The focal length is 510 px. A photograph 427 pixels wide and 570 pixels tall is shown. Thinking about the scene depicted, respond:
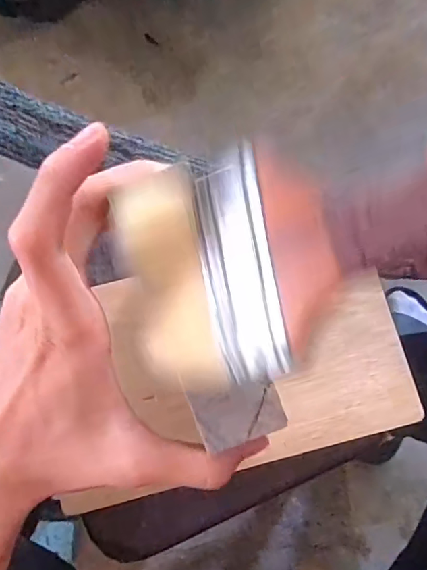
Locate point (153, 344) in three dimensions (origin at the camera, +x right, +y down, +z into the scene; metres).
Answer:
(-0.024, 0.024, 0.196)

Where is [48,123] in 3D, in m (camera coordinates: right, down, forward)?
(-0.188, -0.180, 0.584)

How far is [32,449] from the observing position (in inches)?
7.95

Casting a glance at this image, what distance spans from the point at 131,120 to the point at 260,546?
0.79m

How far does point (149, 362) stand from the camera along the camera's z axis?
19.8 cm

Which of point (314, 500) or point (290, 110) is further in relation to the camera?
point (290, 110)

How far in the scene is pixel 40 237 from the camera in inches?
6.72

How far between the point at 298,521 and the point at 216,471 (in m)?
0.66

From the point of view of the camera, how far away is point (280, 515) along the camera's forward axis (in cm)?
76.8

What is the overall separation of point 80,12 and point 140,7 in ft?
0.39

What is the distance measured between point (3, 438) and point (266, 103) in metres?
0.89

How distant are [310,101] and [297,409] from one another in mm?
737

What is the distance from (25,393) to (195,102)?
884mm

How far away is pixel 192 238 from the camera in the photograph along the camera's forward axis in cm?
19.3

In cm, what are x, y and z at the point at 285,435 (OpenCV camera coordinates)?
(5.2, 11.1, 36.4)

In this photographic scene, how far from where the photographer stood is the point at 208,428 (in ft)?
0.64

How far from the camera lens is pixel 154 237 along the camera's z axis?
7.67 inches

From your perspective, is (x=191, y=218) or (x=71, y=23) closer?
(x=191, y=218)

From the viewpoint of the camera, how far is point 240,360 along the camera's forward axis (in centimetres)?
18.0

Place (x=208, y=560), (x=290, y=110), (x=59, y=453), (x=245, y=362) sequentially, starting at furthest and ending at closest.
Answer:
(x=290, y=110) > (x=208, y=560) > (x=59, y=453) > (x=245, y=362)

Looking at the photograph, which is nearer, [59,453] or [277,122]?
[59,453]

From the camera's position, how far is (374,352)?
375mm

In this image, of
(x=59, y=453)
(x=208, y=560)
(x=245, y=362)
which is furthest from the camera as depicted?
(x=208, y=560)
